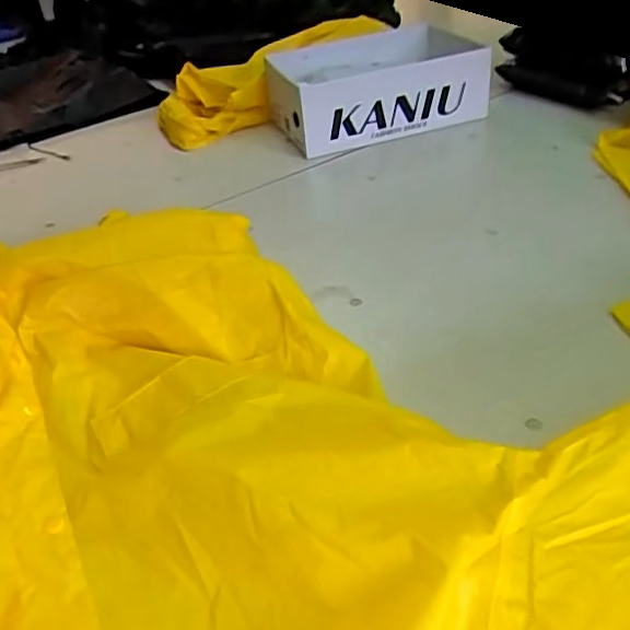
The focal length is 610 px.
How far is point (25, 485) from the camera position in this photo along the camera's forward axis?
47.6cm

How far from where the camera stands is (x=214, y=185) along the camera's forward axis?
1141 mm

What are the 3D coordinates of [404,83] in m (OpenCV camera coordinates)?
(0.172, -0.445, 1.180)

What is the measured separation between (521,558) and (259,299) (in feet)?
1.135

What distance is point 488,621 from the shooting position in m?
0.326

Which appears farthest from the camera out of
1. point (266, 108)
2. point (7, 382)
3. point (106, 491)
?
point (266, 108)

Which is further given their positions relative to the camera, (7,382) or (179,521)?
(7,382)

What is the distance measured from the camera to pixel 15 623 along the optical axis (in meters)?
0.373

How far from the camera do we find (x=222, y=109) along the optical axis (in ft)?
4.232

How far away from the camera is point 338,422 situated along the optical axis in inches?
18.27

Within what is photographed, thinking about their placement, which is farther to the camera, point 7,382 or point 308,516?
point 7,382

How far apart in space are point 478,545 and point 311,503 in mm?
103

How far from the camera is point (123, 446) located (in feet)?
1.619

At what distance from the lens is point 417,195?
110.6 centimetres

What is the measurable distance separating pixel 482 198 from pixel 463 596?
89.6 cm

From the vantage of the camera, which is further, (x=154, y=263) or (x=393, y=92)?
(x=393, y=92)

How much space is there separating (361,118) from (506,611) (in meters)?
1.033

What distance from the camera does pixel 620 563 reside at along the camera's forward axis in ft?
1.129

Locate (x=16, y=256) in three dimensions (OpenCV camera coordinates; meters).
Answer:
(-0.321, -0.063, 0.660)

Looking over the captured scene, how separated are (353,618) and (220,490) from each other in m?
0.127

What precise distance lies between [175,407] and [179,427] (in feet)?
0.093

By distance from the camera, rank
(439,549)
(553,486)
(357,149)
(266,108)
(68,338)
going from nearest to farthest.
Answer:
(439,549) < (553,486) < (68,338) < (357,149) < (266,108)

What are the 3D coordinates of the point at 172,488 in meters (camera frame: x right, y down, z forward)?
(-0.101, 0.122, 0.433)
